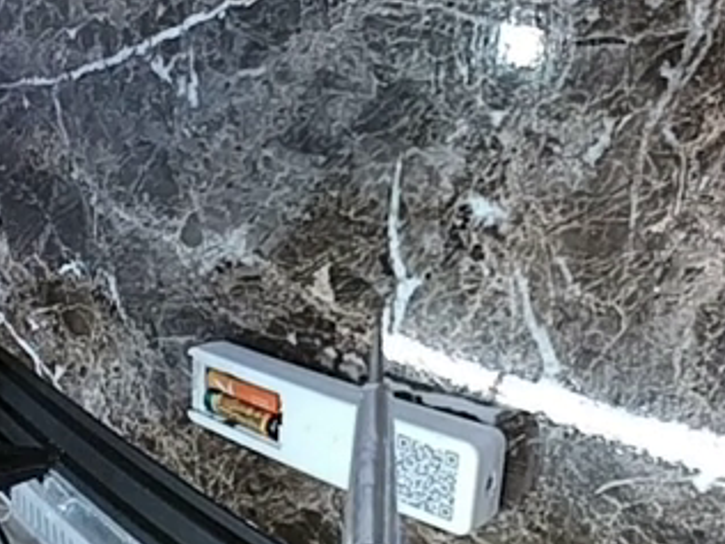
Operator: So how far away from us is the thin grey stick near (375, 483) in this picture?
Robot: Roughly 113 millimeters
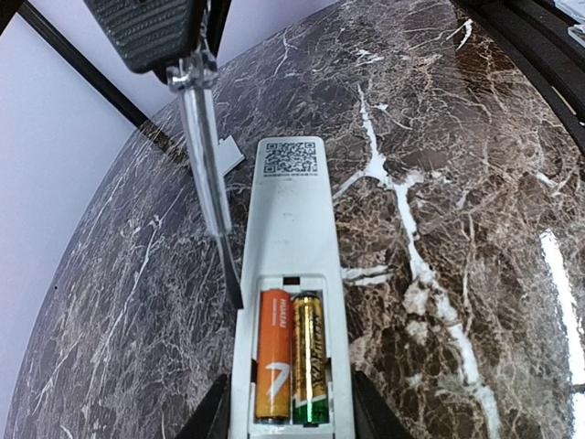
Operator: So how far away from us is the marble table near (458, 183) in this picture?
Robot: Roughly 137 millimeters
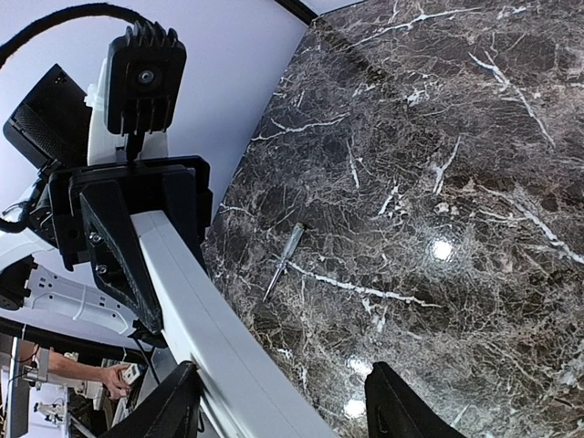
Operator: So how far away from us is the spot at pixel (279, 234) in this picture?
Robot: Roughly 486 millimeters
